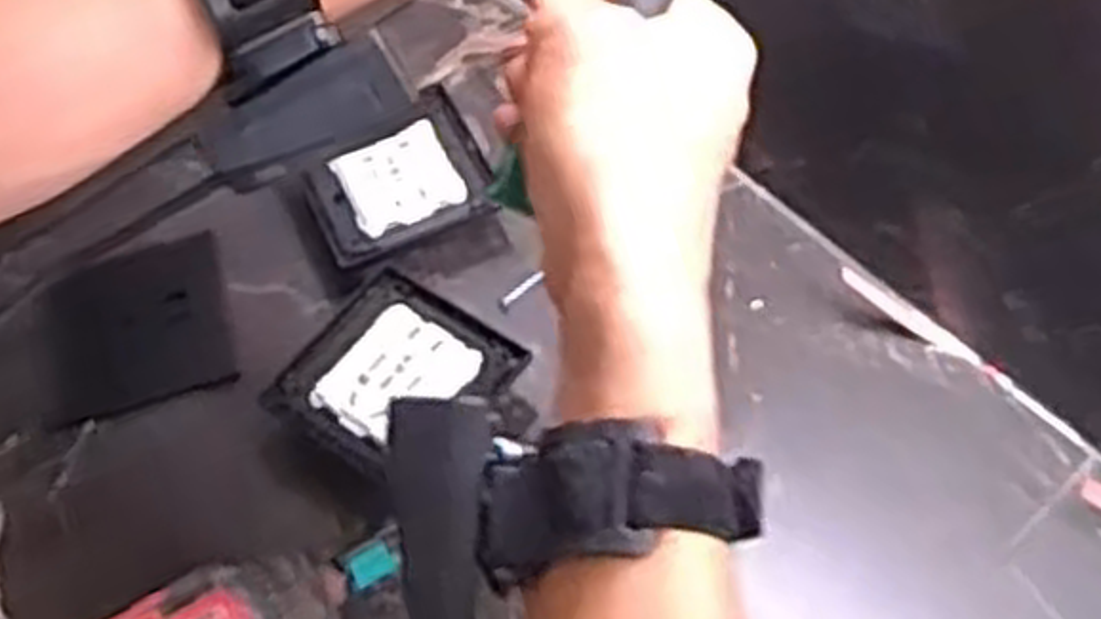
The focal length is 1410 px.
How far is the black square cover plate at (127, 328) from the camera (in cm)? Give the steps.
Edge pixels: (42, 353), (229, 308)
True size ≈ 9.0 cm
Apparent size = √((229 - 42)² + (353 - 308)²) = 192 px
Distance = focal length × true size / apparent size = 1410 × 9.0 / 192 = 66.1 cm
